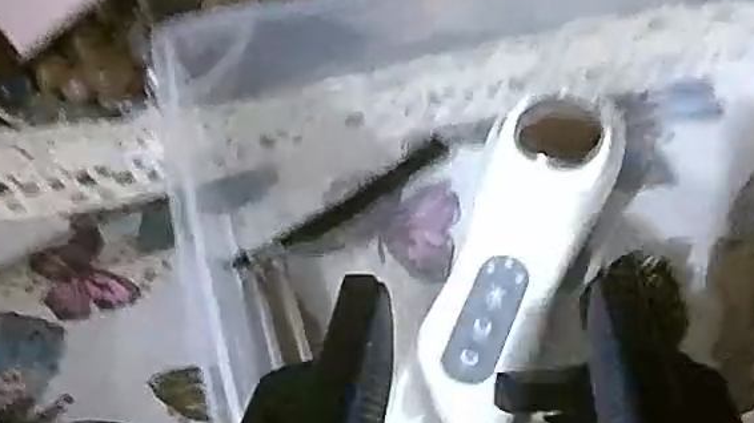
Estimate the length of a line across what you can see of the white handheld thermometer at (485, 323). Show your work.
True span ≈ 3.0 cm
Opposite edges: (434, 304), (536, 343)
Span in the image = √((536 − 434)² + (343 − 304)²) = 109 px
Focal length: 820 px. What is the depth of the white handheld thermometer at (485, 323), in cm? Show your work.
Distance from the camera = focal length × true span ÷ span in the image = 820 × 3.0 ÷ 109 = 22.6 cm
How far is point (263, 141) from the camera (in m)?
0.269
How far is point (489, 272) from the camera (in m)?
0.225
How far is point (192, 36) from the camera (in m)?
0.221
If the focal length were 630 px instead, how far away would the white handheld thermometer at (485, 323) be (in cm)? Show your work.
Distance from the camera = focal length × true span ÷ span in the image = 630 × 3.0 ÷ 109 = 17.3 cm
